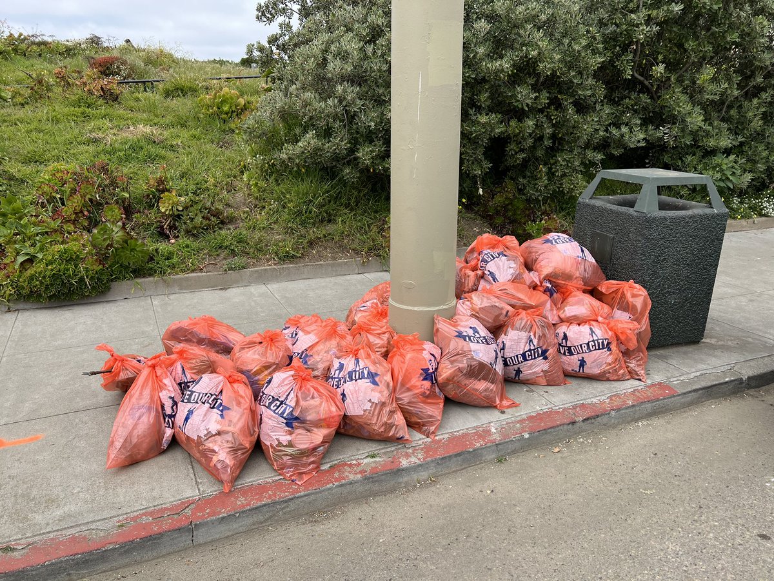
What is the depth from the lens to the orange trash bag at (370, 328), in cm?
366.4
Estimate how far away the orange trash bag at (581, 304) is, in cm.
394.5
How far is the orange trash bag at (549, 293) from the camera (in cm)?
418.8
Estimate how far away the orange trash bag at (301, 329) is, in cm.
373.8
